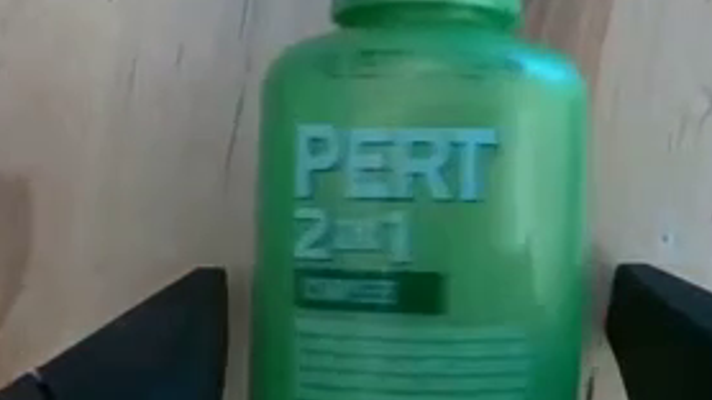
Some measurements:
Point (621,44) appears at a camera distance of 10.9 centimeters.
From the viewpoint of this photo, point (193,144) is 11.1 centimeters away.
Between point (418,157) and point (195,250), the one that lies farther from the camera is point (195,250).
Of point (398,173) and point (687,170), the one nearer the lens is point (398,173).
Between point (687,170) and point (193,144), the distance is 6.5 centimeters.
The z-distance from the camera to point (90,119) is 11.2 centimeters.
Point (621,44) and point (90,119) sit about 7.2 centimeters from each other.
